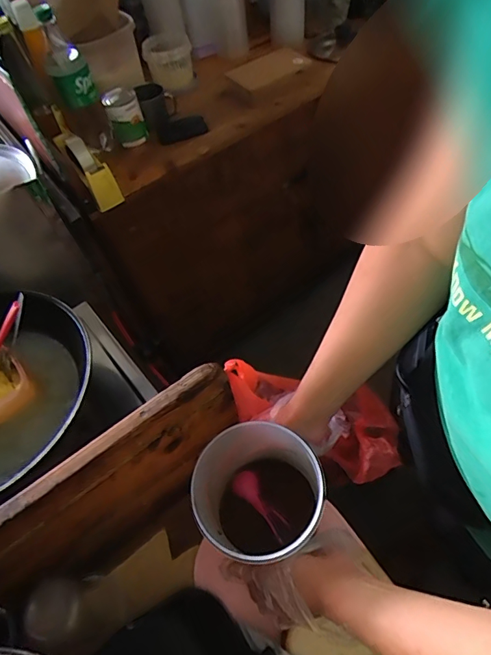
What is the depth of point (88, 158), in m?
0.873
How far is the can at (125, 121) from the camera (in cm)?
98.0
